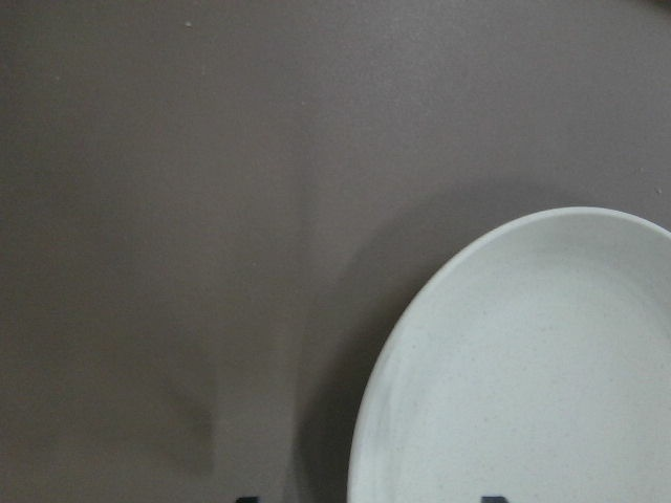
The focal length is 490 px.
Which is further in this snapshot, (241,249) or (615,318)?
(615,318)

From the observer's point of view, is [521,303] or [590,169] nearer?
[521,303]

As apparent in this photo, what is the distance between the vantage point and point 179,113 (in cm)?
17.2

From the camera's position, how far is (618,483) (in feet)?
0.698

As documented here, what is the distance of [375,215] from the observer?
7.52 inches

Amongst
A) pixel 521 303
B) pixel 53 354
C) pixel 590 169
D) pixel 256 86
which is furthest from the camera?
pixel 590 169

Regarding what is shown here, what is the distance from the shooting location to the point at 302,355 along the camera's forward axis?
0.589 ft

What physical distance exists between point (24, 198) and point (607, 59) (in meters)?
0.251

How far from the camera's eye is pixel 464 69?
0.206 meters

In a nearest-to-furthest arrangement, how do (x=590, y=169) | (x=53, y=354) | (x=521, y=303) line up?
(x=53, y=354)
(x=521, y=303)
(x=590, y=169)

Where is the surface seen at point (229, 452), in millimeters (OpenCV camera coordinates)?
(-37, 69, 170)

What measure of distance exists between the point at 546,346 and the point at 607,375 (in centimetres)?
3.5

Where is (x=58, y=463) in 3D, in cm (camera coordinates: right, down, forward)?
(-8.9, 6.7, 15.5)

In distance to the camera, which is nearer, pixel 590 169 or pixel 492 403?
pixel 492 403

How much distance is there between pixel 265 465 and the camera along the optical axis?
17.3 centimetres

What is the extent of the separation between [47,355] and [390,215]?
0.423 feet

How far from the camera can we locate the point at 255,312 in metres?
0.175

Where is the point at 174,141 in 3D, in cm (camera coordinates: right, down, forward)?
(-5.6, -3.9, 17.0)

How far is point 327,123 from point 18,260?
0.116 m

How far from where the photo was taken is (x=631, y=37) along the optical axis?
235mm

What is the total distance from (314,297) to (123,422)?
0.252ft

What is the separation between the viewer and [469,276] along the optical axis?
0.184 meters
